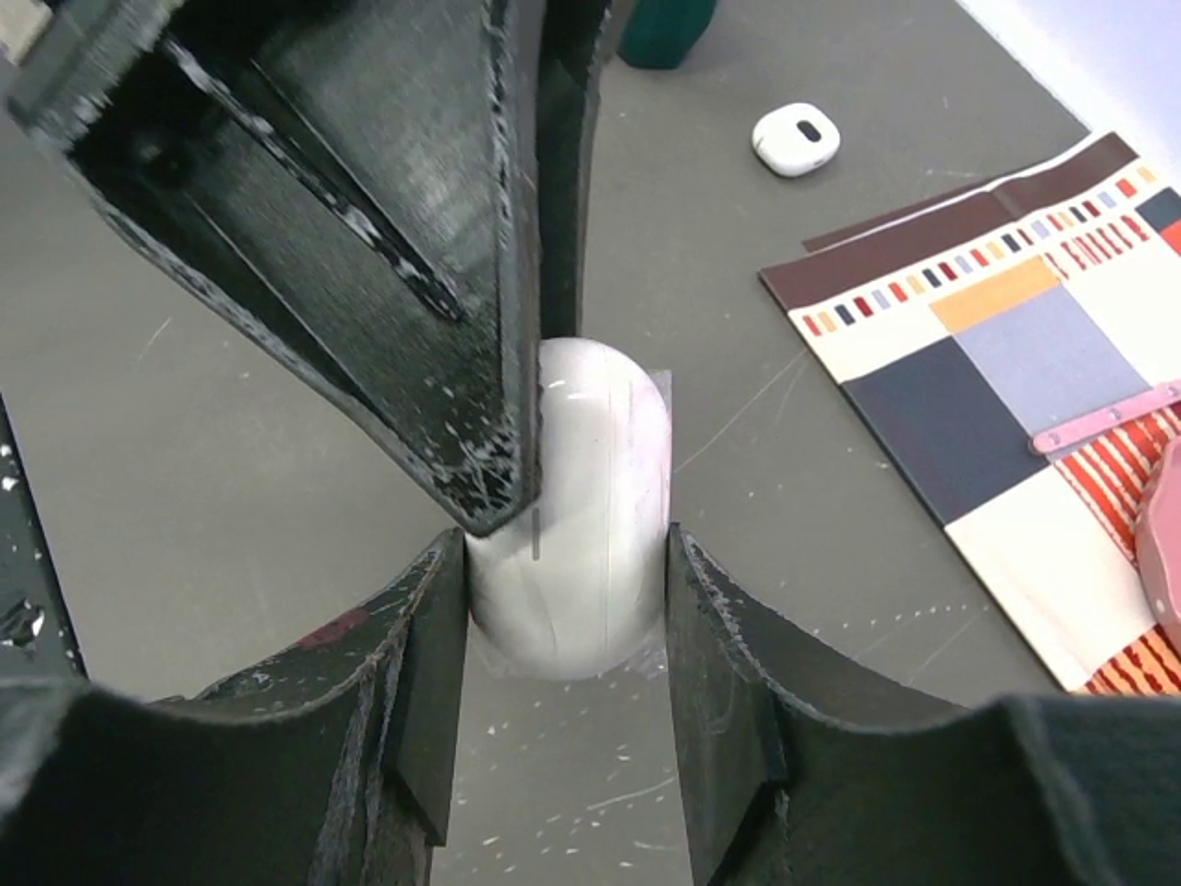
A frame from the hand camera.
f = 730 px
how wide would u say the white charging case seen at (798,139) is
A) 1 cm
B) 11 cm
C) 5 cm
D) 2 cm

C

